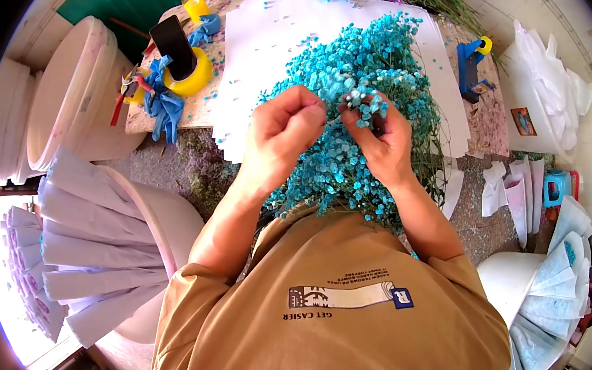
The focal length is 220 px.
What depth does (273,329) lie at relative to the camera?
17.7 centimetres

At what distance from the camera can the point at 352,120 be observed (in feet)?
0.795

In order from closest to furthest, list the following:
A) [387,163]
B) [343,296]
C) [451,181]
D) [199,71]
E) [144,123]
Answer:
[343,296]
[387,163]
[199,71]
[144,123]
[451,181]

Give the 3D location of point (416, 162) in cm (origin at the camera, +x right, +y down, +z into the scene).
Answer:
(27.5, -5.4, 44.3)

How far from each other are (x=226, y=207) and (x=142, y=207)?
1.492 feet

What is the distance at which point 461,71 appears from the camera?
0.456 meters

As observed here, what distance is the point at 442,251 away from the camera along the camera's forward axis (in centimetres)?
29.4

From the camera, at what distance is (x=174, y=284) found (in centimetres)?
27.5

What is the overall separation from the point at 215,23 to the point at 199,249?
23.13 inches

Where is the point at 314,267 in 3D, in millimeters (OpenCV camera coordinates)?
(22, 101, 256)

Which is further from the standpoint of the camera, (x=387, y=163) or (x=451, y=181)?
(x=451, y=181)

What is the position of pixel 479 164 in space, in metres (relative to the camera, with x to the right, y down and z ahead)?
(1.259, -0.152, 1.109)

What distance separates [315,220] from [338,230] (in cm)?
4.2

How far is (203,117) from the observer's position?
47.8cm

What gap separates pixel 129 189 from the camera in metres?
0.520

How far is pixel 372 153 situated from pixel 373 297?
0.163 m

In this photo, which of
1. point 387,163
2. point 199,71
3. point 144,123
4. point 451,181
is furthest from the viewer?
point 451,181

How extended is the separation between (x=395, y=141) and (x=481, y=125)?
51.7cm

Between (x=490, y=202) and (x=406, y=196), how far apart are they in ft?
4.614

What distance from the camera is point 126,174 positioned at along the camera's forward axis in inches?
45.54

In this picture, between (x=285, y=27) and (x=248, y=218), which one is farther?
(x=285, y=27)

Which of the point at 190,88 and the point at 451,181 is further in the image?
the point at 451,181

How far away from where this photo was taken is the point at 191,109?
0.479 meters
